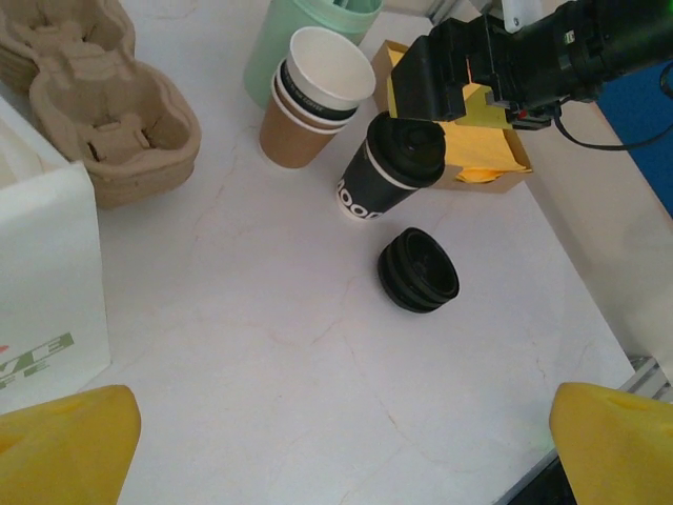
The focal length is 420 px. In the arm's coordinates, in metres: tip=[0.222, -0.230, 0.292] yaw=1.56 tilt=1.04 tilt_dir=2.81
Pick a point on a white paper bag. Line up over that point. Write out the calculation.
White paper bag: pixel (55, 349)
Going straight down, the gripper lands at: (173, 459)
Offset right in the image: about -0.080 m
Offset up in the image: about 0.042 m
Image right, in the arm's axes = (cos(yaw), sin(yaw)) = (cos(1.56), sin(1.56)) = (0.011, 1.000)
Image up, in the arm's axes = (-sin(yaw), cos(yaw)) = (-1.000, 0.011)
Move = offset right * image right + offset up * image up = -0.080 * (0.011, 1.000) + 0.042 * (-1.000, 0.011) = (-0.043, -0.080) m
Goal = tip + move = (0.222, -0.230) + (-0.043, -0.080) = (0.179, -0.310) m
Distance to move = sqrt((-0.043)^2 + (-0.080)^2) = 0.091 m
Already lined up (within 0.02 m)? 0.091 >= 0.02, so no
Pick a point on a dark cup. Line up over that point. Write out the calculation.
Dark cup: pixel (398, 160)
Going straight down, the gripper lands at: (173, 459)
Offset right in the image: about 0.140 m
Offset up in the image: about 0.251 m
Image right, in the arm's axes = (cos(yaw), sin(yaw)) = (cos(1.56), sin(1.56)) = (0.011, 1.000)
Image up, in the arm's axes = (-sin(yaw), cos(yaw)) = (-1.000, 0.011)
Move = offset right * image right + offset up * image up = 0.140 * (0.011, 1.000) + 0.251 * (-1.000, 0.011) = (-0.249, 0.143) m
Goal = tip + move = (0.222, -0.230) + (-0.249, 0.143) = (-0.027, -0.087) m
Distance to move = sqrt((-0.249)^2 + 0.143^2) = 0.287 m
Already lined up (within 0.02 m)? 0.287 >= 0.02, so no
